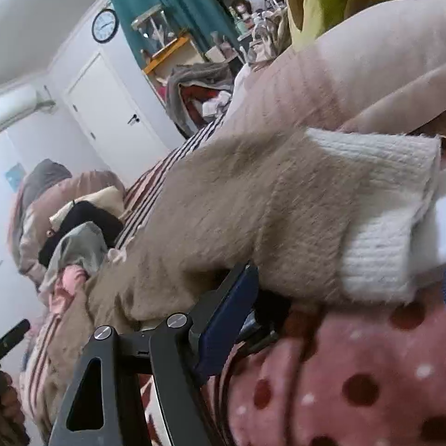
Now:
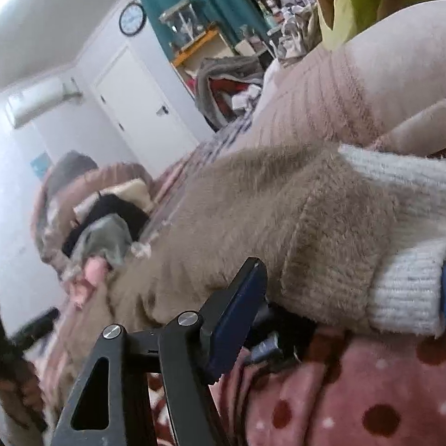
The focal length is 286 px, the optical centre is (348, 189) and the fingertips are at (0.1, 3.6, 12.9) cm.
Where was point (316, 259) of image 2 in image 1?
[286, 232]
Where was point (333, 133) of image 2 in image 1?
[301, 120]
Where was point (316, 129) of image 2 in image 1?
[286, 117]
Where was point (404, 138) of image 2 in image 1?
[368, 123]
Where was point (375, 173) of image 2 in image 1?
[340, 150]
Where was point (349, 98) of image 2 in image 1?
[317, 88]
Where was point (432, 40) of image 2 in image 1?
[395, 33]
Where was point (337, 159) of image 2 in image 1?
[304, 141]
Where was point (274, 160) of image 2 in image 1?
[248, 147]
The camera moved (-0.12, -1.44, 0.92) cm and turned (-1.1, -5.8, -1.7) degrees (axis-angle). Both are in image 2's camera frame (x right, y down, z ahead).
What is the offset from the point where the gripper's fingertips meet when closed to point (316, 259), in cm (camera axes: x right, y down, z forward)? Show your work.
Match in image 1: (286, 232)
Lens distortion: small
Corrected for the turn = (286, 232) rotated by (1.1, 5.8, 1.7) degrees = (315, 224)
Disparity in y = 224 - 259 = -35 px
Pixels from centre = 224 - 189 = 35 px
Depth = (focal length * move down - pixels from centre * move ahead) / disparity = (286 * (-1.44) - 35 * 0.92) / (-35) = (-411.84 - 32.2) / (-35) = -444.04 / (-35) = 12.7 cm
Right of the camera = (x - centre x) * depth / focal length = (316 - 348) * 12.7 / 286 = -1.4 cm
Down from the camera = (y - centre y) * depth / focal length = (259 - 189) * 12.7 / 286 = 3.1 cm
From the fingertips = (right, down, depth) - fingertips = (-1.4, 3.1, 12.7) - (0.1, 3.6, 12.9) = (-1.5, -0.5, -0.2) cm
Would closing now pinch that exact spot? yes
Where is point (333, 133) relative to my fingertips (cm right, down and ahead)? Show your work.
Match in image 1: (301, 120)
Lens distortion: small
Corrected for the turn = (301, 120) rotated by (1.1, 5.8, 1.7) degrees = (332, 114)
Disparity in y = 114 - 133 = -19 px
Pixels from centre = 114 - 189 = -75 px
Depth = (focal length * move down - pixels from centre * move ahead) / disparity = (286 * (-1.44) - (-75) * 0.92) / (-19) = (-411.84 - (-69)) / (-19) = -342.84 / (-19) = 18.0 cm
Right of the camera = (x - centre x) * depth / focal length = (333 - 348) * 18.0 / 286 = -0.9 cm
Down from the camera = (y - centre y) * depth / focal length = (133 - 189) * 18.0 / 286 = -3.5 cm
From the fingertips = (right, down, depth) - fingertips = (-0.9, -3.5, 18.0) - (0.1, 3.6, 12.9) = (-1.0, -7.1, 5.1) cm
Would closing now pinch that exact spot? no
